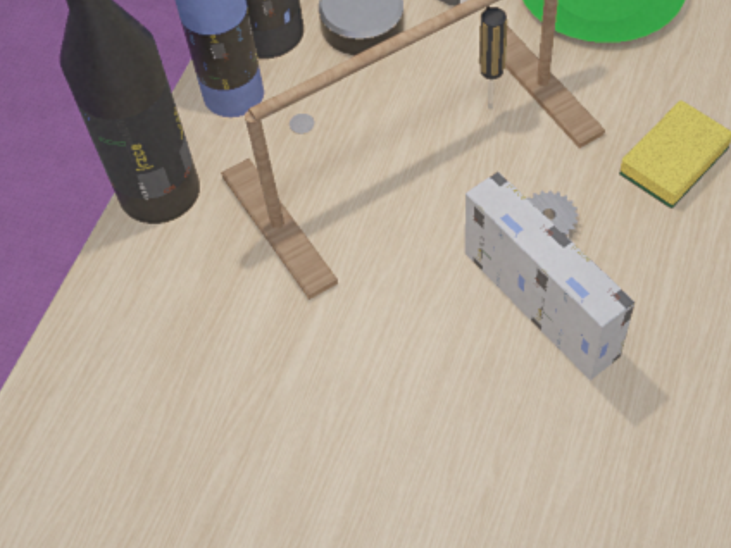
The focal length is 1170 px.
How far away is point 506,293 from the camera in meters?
1.019

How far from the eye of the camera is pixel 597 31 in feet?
3.808

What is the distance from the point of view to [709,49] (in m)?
1.156

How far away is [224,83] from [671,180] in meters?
0.422

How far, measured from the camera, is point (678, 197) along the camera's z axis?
3.444 ft

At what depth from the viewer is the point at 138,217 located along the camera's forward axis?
3.551 ft

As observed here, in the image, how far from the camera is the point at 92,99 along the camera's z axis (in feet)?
3.084

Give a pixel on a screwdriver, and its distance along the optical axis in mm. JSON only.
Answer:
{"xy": [492, 47], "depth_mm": 1014}

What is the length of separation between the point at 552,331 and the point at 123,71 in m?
0.405

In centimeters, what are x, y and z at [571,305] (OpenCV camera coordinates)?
(16.4, 2.5, 91.8)

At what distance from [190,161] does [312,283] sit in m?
0.159

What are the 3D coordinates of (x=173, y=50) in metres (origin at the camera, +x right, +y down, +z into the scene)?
(-0.395, -0.462, 2.466)

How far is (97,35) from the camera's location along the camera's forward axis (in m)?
0.902

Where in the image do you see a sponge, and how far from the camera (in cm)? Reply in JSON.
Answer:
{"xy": [676, 154], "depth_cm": 106.0}

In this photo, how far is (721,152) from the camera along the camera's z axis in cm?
107.6

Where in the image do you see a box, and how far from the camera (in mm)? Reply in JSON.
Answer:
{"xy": [547, 276], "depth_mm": 925}
